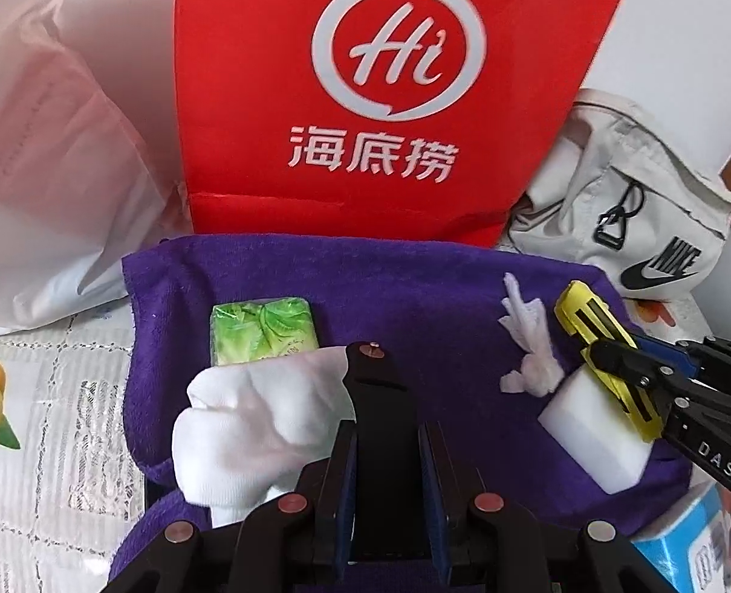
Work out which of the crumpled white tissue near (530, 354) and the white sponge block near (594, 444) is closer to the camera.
The white sponge block.
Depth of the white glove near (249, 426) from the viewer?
Around 11.2 cm.
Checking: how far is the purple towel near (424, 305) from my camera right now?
Around 25.0 cm.
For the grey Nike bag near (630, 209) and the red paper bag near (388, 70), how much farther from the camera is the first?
Around 8.8 cm.
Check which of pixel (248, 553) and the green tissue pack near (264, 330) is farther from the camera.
The green tissue pack near (264, 330).
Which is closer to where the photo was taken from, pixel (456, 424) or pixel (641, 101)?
Pixel (456, 424).
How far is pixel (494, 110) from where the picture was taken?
Around 18.4 cm.
